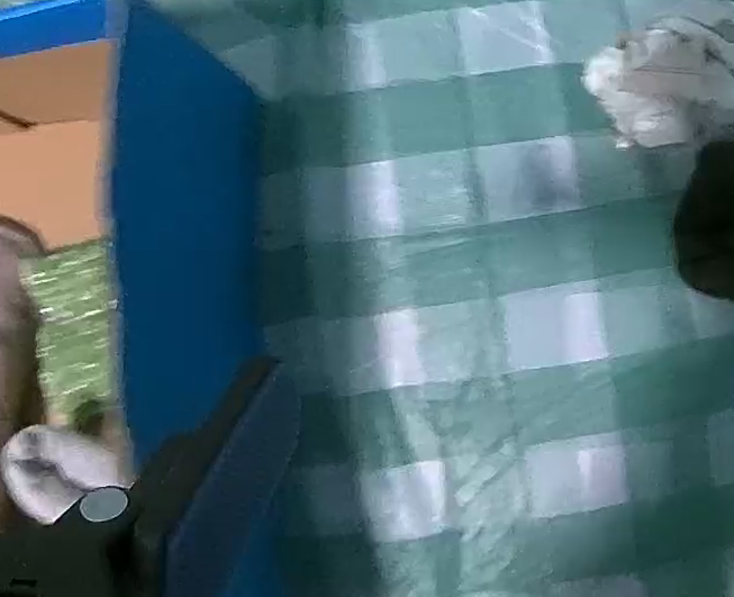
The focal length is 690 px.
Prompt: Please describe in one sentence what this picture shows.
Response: The picture shows a blue box with a brown interior and some green and white contents at the left, beside a dark gripper, on a shiny green and white checked covering, with a crumpled white object and a dark shape at the right edge.

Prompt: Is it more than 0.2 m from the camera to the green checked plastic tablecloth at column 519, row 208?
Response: Yes

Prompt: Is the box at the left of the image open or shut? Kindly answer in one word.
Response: Open

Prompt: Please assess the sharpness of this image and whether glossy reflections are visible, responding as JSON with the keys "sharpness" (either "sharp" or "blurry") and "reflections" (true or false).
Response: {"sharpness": "blurry", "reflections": true}

